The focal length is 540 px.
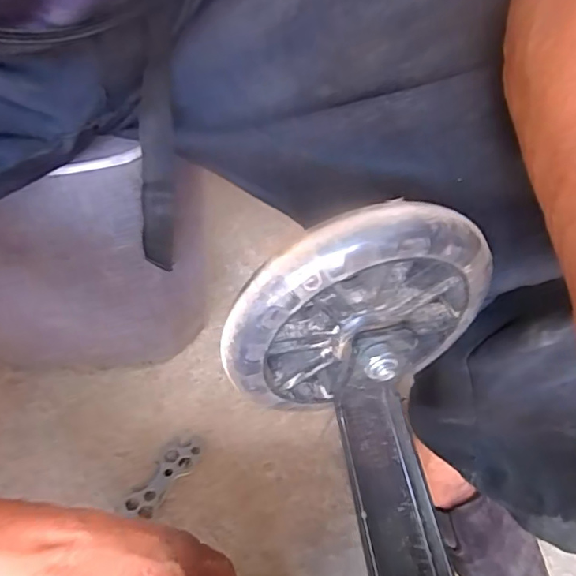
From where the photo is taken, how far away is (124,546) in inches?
6.93

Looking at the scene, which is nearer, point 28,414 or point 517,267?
point 517,267

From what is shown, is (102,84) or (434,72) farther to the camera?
(102,84)

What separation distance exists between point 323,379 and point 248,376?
0.047m

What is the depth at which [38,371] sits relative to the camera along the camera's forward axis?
0.661 meters

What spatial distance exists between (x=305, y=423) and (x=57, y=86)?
45.4cm

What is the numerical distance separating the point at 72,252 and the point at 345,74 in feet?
0.958

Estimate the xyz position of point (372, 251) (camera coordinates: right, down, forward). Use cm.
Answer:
(2.6, -1.1, 17.0)

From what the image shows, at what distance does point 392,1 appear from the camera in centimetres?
26.4

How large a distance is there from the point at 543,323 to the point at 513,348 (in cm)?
2.3

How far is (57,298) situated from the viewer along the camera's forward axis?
0.519m

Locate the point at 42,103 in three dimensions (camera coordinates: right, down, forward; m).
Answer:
(-0.150, -0.110, 0.336)

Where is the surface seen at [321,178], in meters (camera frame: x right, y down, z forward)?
(0.017, -0.056, 0.290)

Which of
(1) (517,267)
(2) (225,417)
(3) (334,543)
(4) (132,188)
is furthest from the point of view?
(2) (225,417)

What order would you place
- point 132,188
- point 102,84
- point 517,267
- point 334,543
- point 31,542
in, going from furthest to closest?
point 334,543
point 132,188
point 102,84
point 517,267
point 31,542

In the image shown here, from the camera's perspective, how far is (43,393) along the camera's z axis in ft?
2.076

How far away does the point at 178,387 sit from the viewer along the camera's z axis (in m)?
0.658

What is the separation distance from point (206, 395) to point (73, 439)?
6.27 inches

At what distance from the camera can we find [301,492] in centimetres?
57.8

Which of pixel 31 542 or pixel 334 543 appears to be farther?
pixel 334 543

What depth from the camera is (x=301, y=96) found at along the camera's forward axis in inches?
12.01

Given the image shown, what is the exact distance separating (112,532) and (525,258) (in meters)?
0.190

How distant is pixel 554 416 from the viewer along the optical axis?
1.141 ft
